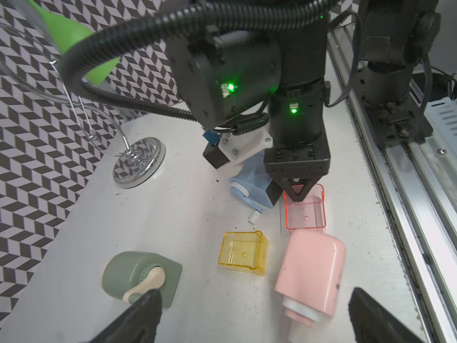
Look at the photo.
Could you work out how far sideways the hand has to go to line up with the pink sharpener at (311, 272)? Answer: 60 mm to the right
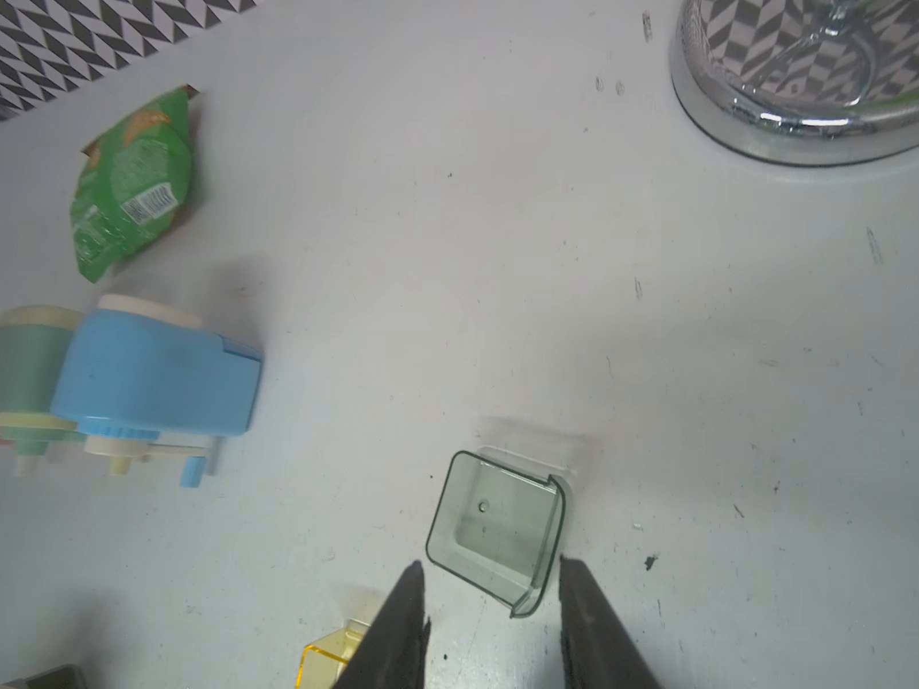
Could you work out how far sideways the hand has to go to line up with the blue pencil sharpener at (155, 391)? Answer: 172 mm to the left
